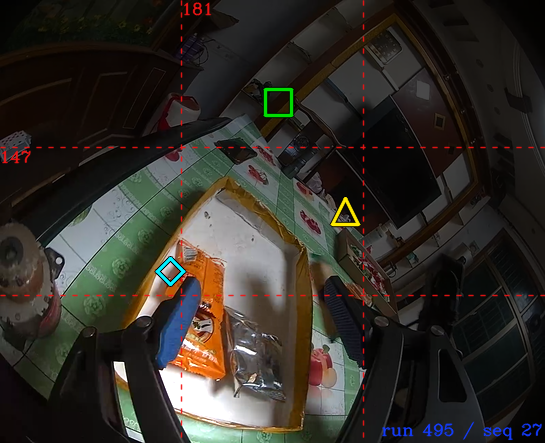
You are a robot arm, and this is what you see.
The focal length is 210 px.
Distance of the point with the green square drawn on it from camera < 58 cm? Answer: no
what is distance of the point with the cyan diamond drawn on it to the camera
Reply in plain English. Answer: The z-distance from the camera to the point with the cyan diamond drawn on it is 19.3 cm.
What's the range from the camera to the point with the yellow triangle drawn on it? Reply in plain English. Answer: The camera is separated from the point with the yellow triangle drawn on it by 197.6 cm.
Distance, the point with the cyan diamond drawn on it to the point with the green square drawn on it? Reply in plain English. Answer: Going straight from the point with the cyan diamond drawn on it to the point with the green square drawn on it covers 151.5 cm.
